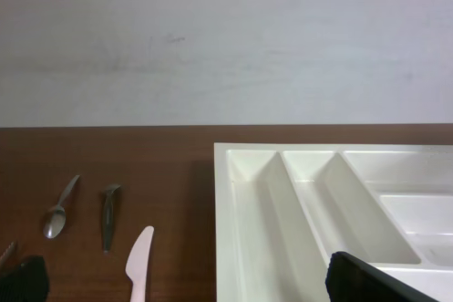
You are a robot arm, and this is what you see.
Should the robot shift its gripper right or left to close the space between the gripper and the shiny metal spoon seen at (56,223)?
Answer:
Left.
If the gripper moves 9 inches forward, will its fingertips undershoot the pink knife seen at (137,265)?
Answer:
No.
Which side is the pink knife seen at (137,265) on compared to the shiny metal spoon seen at (56,223) in the image, right or left?
Answer:
Right.
